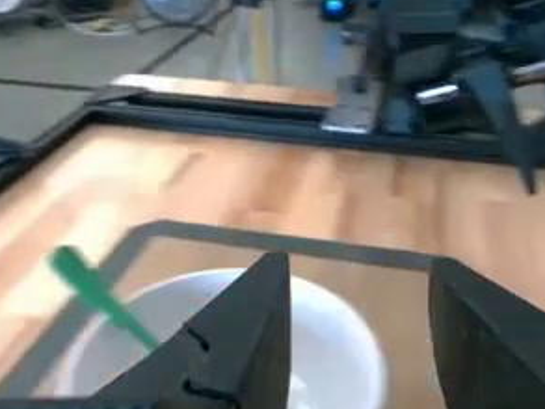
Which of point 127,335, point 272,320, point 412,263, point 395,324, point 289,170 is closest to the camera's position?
point 272,320

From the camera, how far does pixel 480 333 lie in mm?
80

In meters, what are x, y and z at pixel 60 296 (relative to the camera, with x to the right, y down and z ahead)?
(-0.155, 0.067, 0.456)

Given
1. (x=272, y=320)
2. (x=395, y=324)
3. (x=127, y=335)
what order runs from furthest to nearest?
(x=395, y=324)
(x=127, y=335)
(x=272, y=320)

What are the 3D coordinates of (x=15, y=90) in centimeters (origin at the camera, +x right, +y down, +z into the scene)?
(-131.3, -59.2, 315.4)

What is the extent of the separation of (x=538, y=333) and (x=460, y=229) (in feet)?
1.562

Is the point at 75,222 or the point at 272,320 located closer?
the point at 272,320

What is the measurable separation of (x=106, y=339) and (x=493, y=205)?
1.285 ft

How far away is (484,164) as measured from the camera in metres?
0.637

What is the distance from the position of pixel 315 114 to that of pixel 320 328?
0.422m

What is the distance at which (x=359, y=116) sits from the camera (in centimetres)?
69.1

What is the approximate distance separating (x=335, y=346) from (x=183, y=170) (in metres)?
0.343

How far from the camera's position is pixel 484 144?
637 millimetres

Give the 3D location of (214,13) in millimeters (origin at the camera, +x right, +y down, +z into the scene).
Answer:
(-369, -1243, 3896)

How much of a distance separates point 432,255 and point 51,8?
13.881ft

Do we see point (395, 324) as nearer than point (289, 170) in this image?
Yes

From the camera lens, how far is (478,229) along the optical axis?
20.85 inches

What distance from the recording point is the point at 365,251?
50.3cm

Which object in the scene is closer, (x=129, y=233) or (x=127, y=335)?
(x=127, y=335)

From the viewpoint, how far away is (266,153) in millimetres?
661

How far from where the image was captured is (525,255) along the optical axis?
1.624 ft

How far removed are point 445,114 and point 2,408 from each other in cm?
37.7

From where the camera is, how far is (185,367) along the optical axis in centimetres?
6.6
